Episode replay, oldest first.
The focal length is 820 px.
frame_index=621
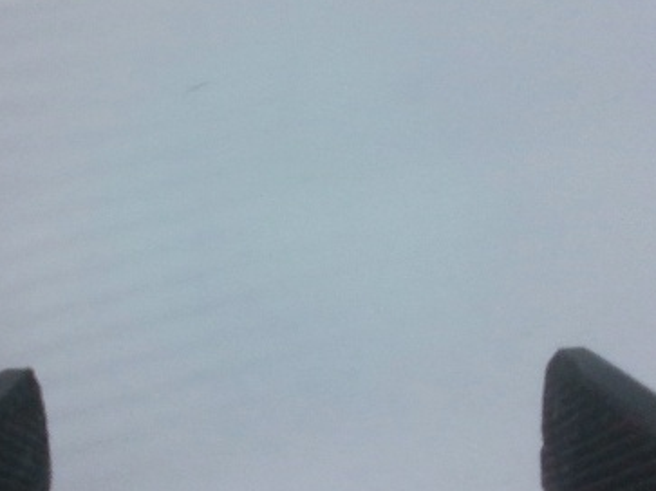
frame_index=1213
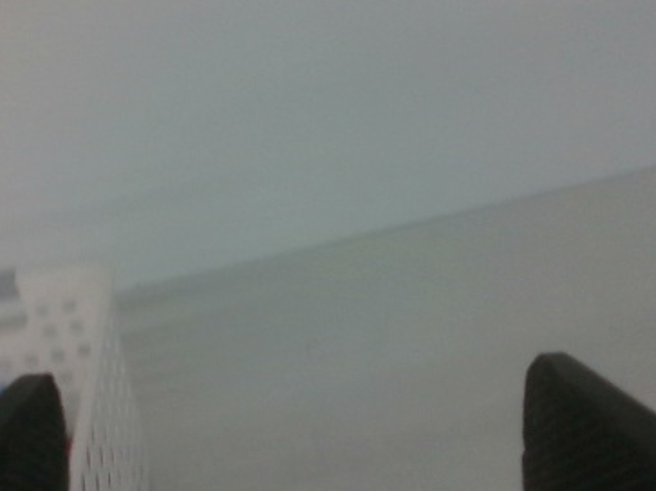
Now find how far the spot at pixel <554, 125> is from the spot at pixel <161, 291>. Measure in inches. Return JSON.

{"estimate_in": 13.8}

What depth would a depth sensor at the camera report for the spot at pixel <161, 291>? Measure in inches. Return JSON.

{"estimate_in": 26.6}

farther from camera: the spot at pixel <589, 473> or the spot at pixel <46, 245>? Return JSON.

{"estimate": "spot at pixel <46, 245>"}

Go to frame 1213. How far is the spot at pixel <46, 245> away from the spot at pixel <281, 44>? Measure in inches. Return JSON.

{"estimate_in": 9.8}

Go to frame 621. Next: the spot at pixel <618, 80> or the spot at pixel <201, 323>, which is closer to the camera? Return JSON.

{"estimate": "spot at pixel <201, 323>"}

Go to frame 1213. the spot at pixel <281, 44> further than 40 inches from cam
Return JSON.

{"estimate": false}

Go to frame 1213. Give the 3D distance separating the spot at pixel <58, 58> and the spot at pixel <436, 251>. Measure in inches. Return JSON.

{"estimate_in": 12.9}

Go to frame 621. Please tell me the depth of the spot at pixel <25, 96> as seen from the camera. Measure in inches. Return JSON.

{"estimate_in": 16.5}

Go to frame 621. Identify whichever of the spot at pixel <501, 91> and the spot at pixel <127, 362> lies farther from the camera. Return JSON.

{"estimate": "spot at pixel <501, 91>"}

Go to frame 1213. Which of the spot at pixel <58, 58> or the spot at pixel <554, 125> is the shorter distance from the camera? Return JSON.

{"estimate": "spot at pixel <58, 58>"}

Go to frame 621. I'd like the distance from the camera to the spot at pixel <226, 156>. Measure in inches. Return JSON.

{"estimate_in": 16.7}

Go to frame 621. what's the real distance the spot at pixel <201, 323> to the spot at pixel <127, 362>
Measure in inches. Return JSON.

{"estimate_in": 1.5}

